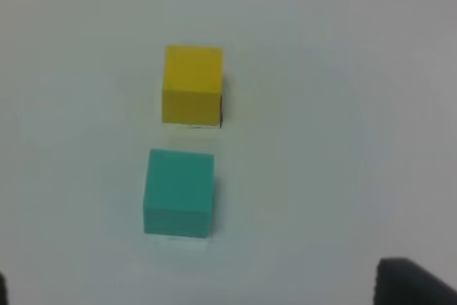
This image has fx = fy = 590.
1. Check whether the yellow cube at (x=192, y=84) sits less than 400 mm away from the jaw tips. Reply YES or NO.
YES
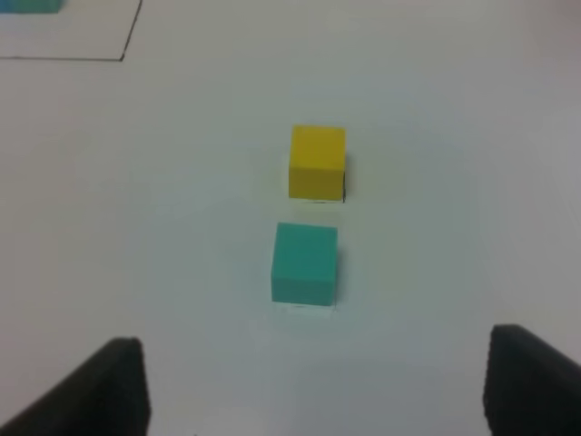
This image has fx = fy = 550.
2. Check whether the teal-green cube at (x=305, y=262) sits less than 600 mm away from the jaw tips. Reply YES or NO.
YES
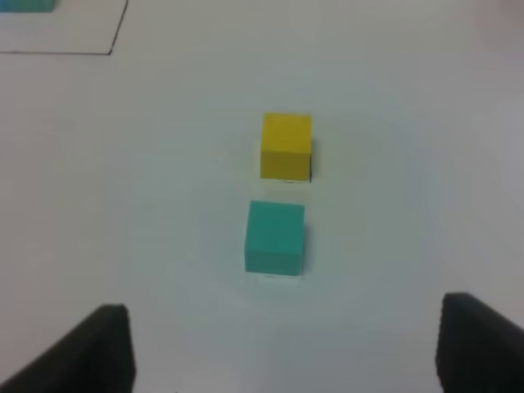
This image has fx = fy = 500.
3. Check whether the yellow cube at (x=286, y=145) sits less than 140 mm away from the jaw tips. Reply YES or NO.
NO
